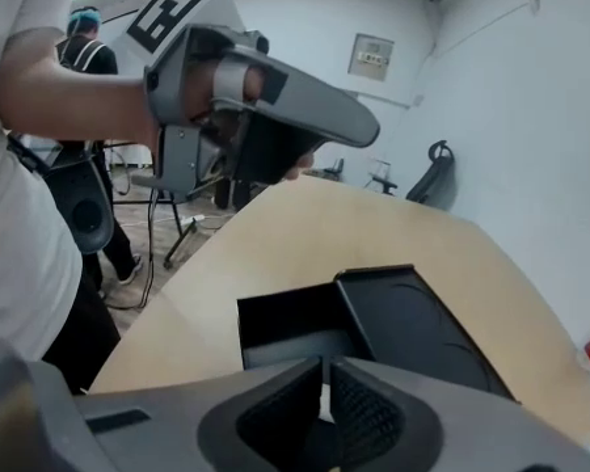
| lens-to-box at (279, 323) distance (m) | 0.250 |
| the surface at (355, 302) to the box at (279, 323) dist (m) | 0.105 |
| the surface at (397, 130) depth from viewpoint (m) | 2.155 |
| the surface at (355, 302) or the surface at (366, 220) in front | surface at (355, 302) |
| sensor-to-surface at (456, 101) distance (m) | 1.056 |
